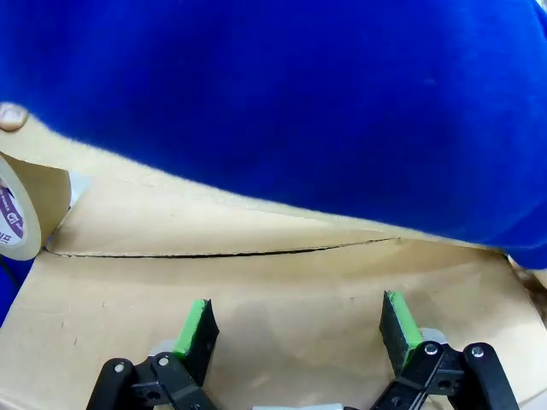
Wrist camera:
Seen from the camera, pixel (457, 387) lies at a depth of 0.10 m.
